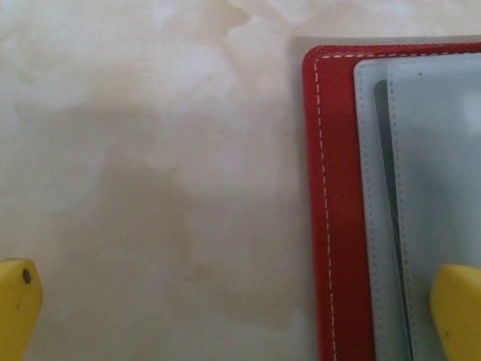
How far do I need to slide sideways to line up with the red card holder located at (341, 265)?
right by 2.7 centimeters

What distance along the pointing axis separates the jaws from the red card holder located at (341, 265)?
roughly 0.7 centimeters

